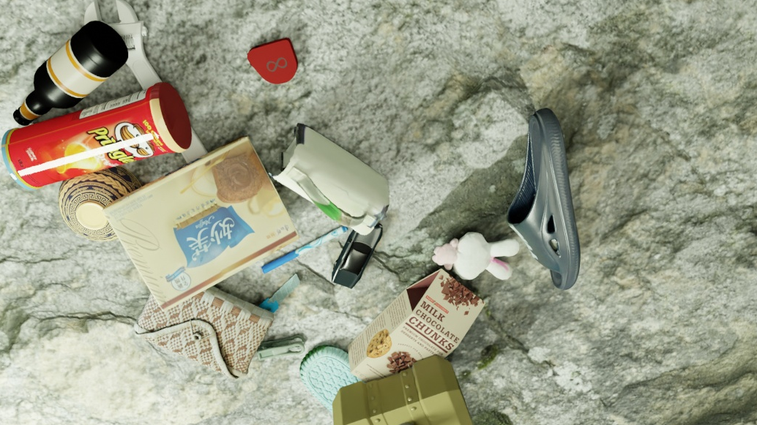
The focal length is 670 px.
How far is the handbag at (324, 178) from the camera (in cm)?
85.5
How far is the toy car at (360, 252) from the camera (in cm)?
97.8
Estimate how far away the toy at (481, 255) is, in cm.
99.1
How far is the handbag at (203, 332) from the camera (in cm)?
100.1
